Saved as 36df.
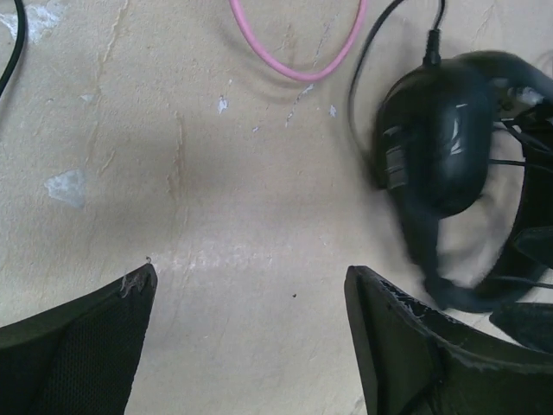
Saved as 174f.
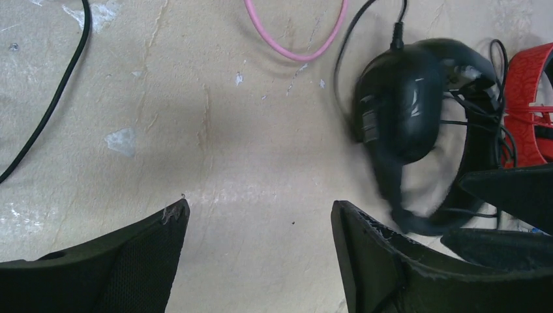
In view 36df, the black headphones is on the right.
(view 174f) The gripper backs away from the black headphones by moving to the left.
